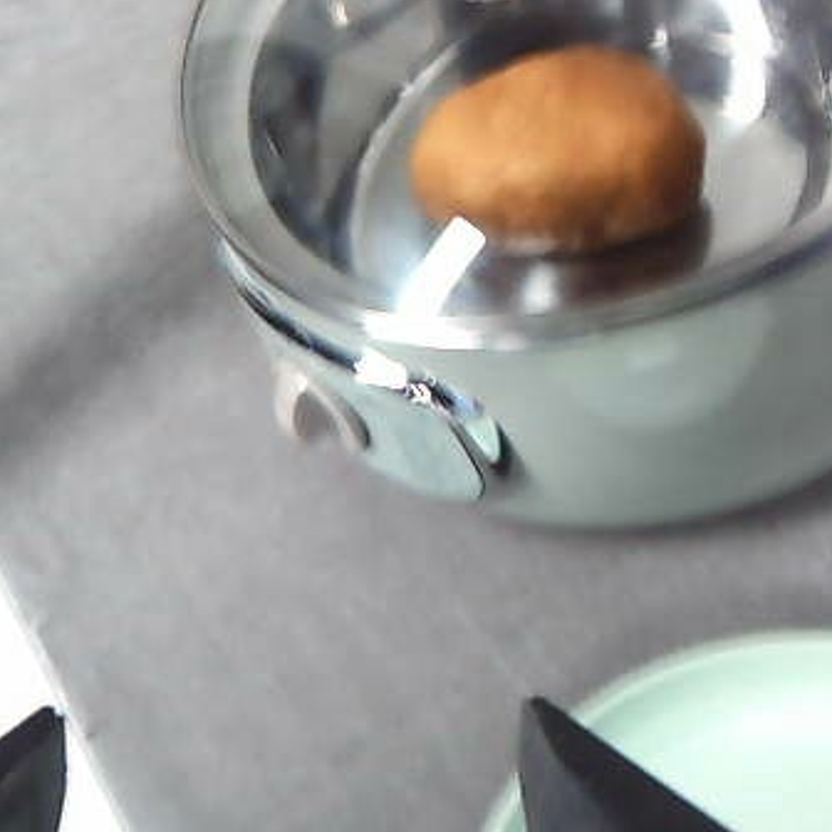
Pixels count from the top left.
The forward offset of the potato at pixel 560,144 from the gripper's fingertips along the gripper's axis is 24.8 cm.
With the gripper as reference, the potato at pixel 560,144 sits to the right.
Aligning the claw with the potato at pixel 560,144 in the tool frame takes 8.2 cm to the right and 4.2 cm up.
